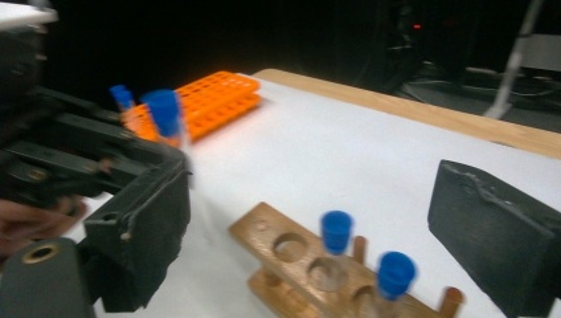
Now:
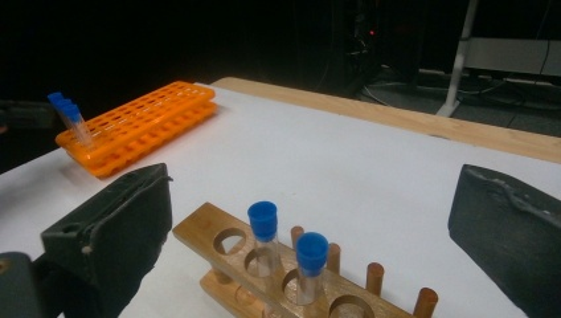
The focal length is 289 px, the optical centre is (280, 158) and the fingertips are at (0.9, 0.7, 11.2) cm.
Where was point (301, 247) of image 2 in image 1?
[382, 266]
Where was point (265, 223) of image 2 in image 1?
[339, 236]
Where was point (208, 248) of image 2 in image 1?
[266, 252]
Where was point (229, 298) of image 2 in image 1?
[278, 302]
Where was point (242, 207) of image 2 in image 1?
[292, 208]
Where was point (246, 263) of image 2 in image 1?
[308, 272]
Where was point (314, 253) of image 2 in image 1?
[398, 276]
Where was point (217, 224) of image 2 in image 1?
[275, 227]
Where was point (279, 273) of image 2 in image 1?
[346, 288]
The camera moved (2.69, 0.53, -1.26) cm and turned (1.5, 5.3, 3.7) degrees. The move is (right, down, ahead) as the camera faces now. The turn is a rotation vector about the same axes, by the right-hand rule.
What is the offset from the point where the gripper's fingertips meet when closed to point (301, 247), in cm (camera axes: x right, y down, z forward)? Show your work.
In image 1: (382, 266)
Lens distortion: small
With the camera's turn undone = (382, 266) rotated by (-1.5, -5.3, -3.7) degrees = (360, 266)
Shift in x = 360 - 301 = 59 px
Pixels from centre = 360 - 280 = 80 px
Depth = (focal length · move right - pixels from centre · move ahead) / shift = (289 · 2.69 - 80 · (-1.26)) / 59 = (777.41 - (-100.8)) / 59 = 878.21 / 59 = 14.9 cm
Right of the camera = (x - centre x) · depth / focal length = (301 - 280) · 14.9 / 289 = 1.1 cm
Down from the camera = (y - centre y) · depth / focal length = (247 - 158) · 14.9 / 289 = 4.6 cm
From the fingertips = (right, down, depth) - fingertips = (1.1, 4.6, 14.9) - (0.9, 0.7, 11.2) = (0.2, 3.9, 3.7) cm
Between the fingers? no
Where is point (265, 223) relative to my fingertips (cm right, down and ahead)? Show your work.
In image 1: (339, 236)
Lens distortion: small
With the camera's turn undone = (339, 236) rotated by (-1.5, -5.3, -3.7) degrees = (317, 240)
Shift in x = 317 - 265 = 52 px
Pixels from centre = 317 - 280 = 37 px
Depth = (focal length · move right - pixels from centre · move ahead) / shift = (289 · 2.69 - 37 · (-1.26)) / 52 = (777.41 - (-46.62)) / 52 = 824.03 / 52 = 15.8 cm
Right of the camera = (x - centre x) · depth / focal length = (265 - 280) · 15.8 / 289 = -0.8 cm
Down from the camera = (y - centre y) · depth / focal length = (223 - 158) · 15.8 / 289 = 3.6 cm
From the fingertips = (right, down, depth) - fingertips = (-0.8, 3.6, 15.8) - (0.9, 0.7, 11.2) = (-1.7, 2.9, 4.6) cm
Between the fingers? no
